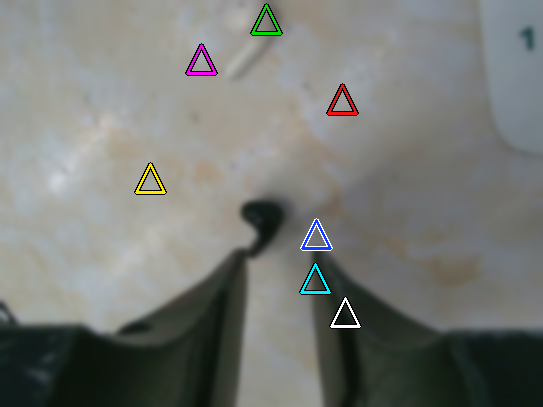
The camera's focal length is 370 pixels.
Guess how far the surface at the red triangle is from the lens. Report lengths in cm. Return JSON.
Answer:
{"value_cm": 13.7}
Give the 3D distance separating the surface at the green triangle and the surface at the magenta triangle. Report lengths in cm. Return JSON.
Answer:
{"value_cm": 3.6}
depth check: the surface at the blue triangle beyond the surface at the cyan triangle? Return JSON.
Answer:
{"value": true}
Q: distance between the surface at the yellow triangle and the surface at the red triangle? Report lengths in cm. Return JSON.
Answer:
{"value_cm": 10.2}
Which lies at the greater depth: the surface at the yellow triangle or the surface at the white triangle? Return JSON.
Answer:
{"value": "surface at the yellow triangle"}
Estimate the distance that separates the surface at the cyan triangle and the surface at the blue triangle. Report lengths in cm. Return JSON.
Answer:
{"value_cm": 2.9}
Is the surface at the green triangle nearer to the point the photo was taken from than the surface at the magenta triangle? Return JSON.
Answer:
{"value": true}
